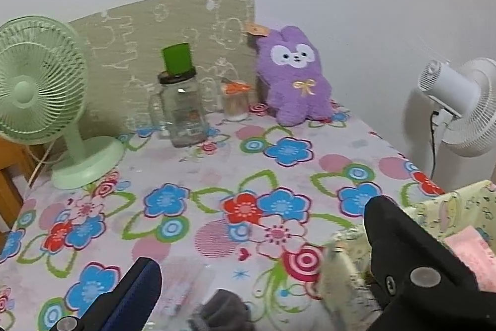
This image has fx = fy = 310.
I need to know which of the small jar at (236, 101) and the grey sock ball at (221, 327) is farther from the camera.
The small jar is the farther one.
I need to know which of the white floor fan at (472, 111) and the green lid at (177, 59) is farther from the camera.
The white floor fan is the farther one.
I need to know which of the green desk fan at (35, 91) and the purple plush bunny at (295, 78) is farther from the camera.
The purple plush bunny is the farther one.
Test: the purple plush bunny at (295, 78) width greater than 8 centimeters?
yes
